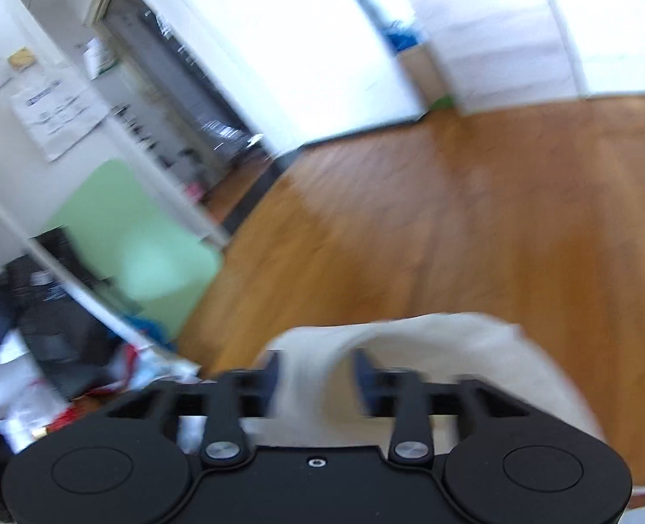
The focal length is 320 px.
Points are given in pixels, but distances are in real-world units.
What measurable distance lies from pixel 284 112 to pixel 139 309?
114.4 cm

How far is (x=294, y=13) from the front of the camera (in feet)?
3.170

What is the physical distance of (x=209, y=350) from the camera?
70.8cm

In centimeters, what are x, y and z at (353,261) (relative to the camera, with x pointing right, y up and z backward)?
(6.3, 0.1, -64.7)

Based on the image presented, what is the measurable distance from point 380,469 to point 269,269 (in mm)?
790

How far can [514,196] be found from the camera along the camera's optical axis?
0.518m

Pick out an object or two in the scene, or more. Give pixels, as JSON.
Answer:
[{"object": "cream fleece garment", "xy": [428, 343]}]

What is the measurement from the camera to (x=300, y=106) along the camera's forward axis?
4.550 ft

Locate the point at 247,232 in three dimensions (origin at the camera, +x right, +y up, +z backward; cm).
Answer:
(-26.9, 10.9, -112.7)

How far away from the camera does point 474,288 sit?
0.436 m

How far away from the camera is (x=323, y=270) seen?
685 mm

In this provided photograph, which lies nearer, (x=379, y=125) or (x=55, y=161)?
(x=55, y=161)

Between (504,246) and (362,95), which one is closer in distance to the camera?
(504,246)

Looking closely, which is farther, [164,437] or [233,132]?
[233,132]

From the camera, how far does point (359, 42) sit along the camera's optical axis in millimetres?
954

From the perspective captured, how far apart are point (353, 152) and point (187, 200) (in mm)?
624

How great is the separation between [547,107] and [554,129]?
162 millimetres

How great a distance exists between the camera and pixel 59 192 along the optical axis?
2.330ft
